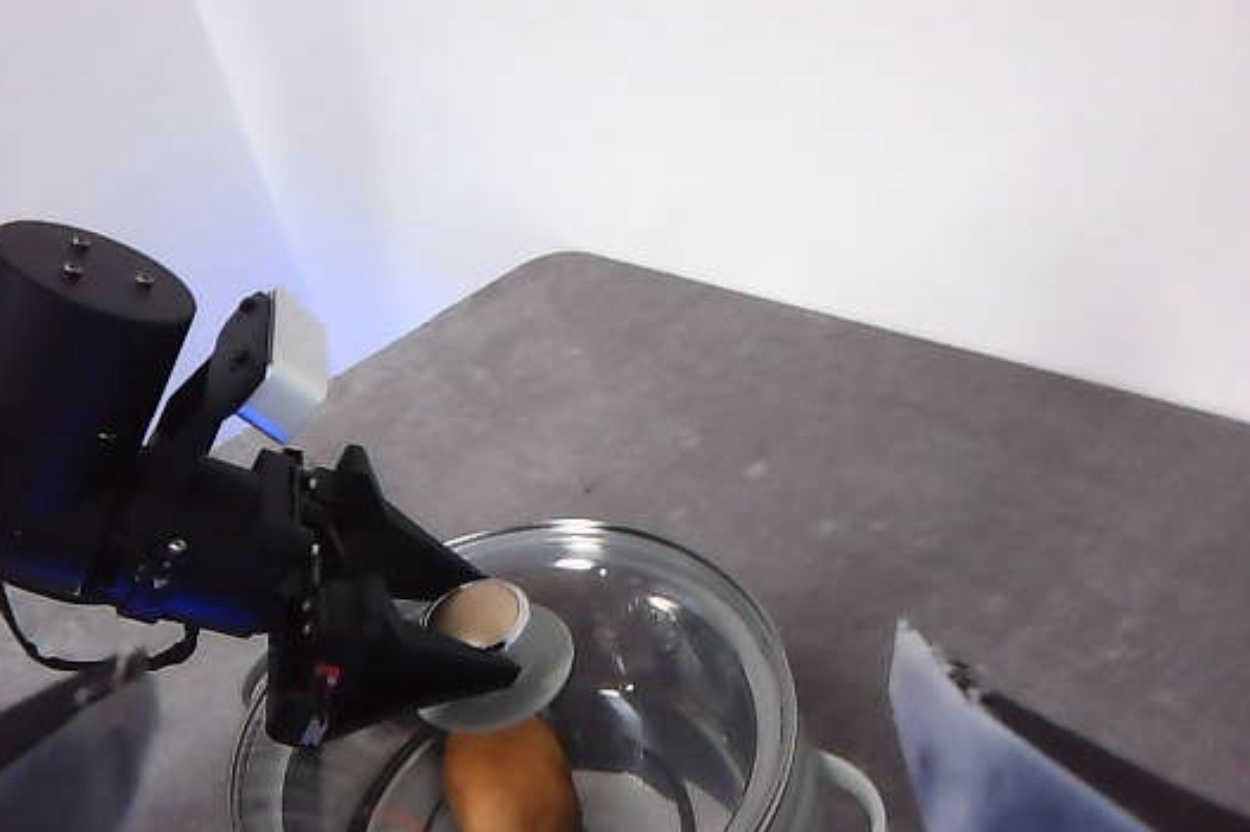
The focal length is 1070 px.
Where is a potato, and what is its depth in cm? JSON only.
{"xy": [506, 776], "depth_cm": 45.9}
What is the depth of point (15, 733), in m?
0.102
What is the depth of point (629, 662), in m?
0.525
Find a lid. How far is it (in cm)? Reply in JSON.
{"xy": [670, 717], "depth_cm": 52.6}
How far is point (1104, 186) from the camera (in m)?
0.681
